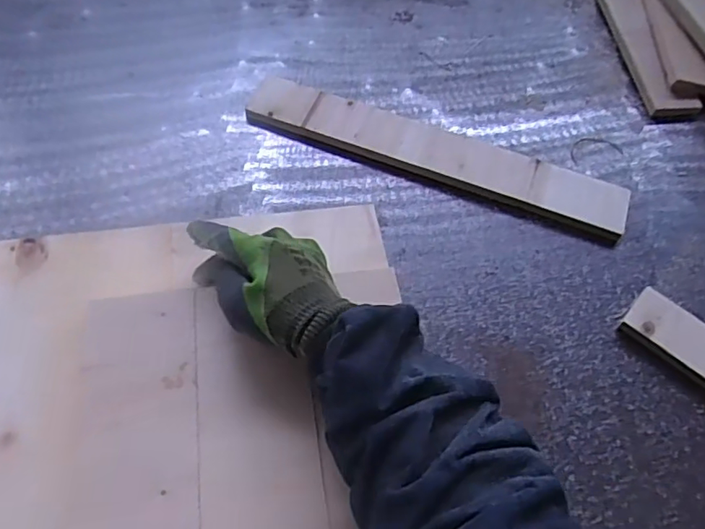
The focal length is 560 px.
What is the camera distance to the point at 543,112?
2.340 feet

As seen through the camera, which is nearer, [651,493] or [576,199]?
[651,493]

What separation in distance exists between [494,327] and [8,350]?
1.414ft

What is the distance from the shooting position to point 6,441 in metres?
0.437

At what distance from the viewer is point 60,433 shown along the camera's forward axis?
17.12 inches

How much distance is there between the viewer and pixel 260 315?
41.3 cm

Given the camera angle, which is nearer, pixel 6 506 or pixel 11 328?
pixel 6 506

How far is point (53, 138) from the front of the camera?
63.3 cm

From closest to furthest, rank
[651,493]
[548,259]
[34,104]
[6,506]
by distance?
[6,506], [651,493], [548,259], [34,104]

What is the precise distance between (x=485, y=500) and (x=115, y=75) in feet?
2.086

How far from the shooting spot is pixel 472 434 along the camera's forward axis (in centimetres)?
34.0

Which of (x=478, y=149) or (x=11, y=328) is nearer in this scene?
(x=11, y=328)

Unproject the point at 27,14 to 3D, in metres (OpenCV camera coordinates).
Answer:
(-0.431, -0.332, 0.745)

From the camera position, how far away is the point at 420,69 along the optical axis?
736 millimetres

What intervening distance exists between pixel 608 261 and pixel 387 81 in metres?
0.347

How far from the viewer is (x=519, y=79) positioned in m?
0.740

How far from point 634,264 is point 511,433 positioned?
0.325 meters

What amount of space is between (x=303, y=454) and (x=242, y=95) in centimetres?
44.9

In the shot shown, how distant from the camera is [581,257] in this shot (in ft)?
1.931

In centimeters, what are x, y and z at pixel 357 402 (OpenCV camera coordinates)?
(0.3, 8.9, 36.1)

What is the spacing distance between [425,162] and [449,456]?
0.379 meters

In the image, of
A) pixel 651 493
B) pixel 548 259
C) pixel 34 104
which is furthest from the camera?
pixel 34 104

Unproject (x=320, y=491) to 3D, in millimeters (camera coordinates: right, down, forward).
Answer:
(-24, 166, 410)
